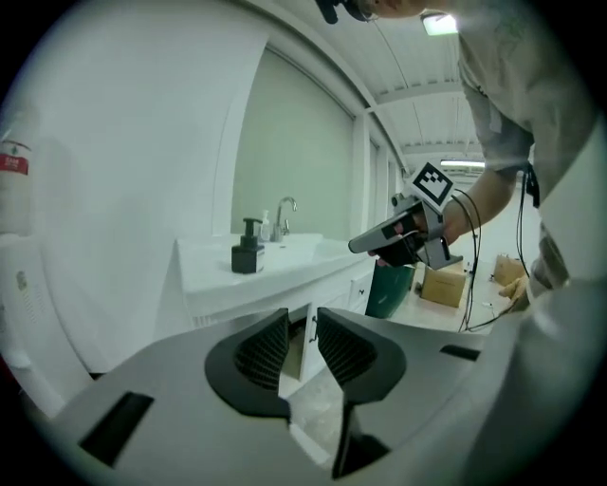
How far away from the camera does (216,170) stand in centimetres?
60.2

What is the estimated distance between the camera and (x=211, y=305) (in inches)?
8.07

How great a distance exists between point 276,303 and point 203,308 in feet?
0.606

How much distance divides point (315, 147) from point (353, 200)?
0.945m

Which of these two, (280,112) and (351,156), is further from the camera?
(351,156)

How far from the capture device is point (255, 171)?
2.930 feet

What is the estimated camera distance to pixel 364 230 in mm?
1967

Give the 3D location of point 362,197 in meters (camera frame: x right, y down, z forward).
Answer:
(0.800, -0.592, 1.833)

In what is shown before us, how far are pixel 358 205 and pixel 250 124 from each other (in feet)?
5.208

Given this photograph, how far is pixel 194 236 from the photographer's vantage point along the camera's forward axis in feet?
1.898

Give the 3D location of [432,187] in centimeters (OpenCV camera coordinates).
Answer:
(17.8, -7.4, 15.1)

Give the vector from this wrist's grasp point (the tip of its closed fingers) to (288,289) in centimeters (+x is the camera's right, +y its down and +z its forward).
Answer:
(-4.9, 7.7, 25.9)

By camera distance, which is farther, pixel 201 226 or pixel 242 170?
pixel 242 170

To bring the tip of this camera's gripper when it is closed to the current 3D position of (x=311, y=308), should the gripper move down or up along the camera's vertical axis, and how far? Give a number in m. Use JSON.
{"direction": "down", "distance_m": 0.177}

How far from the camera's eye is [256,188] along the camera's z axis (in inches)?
36.22

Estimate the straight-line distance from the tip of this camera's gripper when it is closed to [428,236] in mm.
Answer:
192

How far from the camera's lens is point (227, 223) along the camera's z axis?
684 mm

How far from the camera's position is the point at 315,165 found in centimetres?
129.6

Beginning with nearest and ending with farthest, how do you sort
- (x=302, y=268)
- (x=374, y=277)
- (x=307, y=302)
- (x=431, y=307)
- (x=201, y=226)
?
(x=302, y=268)
(x=307, y=302)
(x=201, y=226)
(x=374, y=277)
(x=431, y=307)

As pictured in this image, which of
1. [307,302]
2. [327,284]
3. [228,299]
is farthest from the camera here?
[327,284]

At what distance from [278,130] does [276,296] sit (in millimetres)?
1183

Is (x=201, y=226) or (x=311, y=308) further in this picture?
(x=201, y=226)

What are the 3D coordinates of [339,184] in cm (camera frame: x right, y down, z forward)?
(41.9, -68.2, 163.1)

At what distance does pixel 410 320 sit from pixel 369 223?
1753 mm

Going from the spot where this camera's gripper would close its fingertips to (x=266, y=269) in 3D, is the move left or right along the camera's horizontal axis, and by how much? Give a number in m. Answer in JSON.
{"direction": "left", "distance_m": 0.112}

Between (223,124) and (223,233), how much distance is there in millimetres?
584

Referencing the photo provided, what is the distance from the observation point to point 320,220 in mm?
1457
